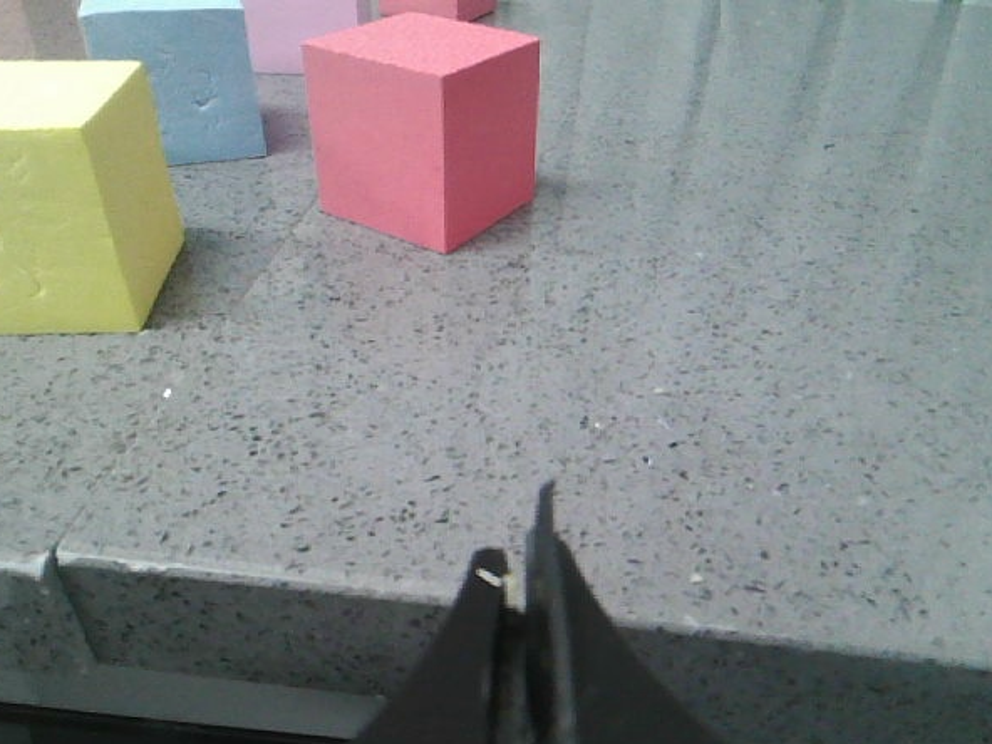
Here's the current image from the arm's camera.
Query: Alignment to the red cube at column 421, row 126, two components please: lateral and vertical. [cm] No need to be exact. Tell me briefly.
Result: Go 3 centimeters left and 5 centimeters up.
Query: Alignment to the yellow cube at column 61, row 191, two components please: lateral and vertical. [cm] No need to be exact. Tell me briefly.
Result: Go 12 centimeters left and 4 centimeters up.
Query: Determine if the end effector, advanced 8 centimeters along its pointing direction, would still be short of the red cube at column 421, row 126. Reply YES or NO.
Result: YES
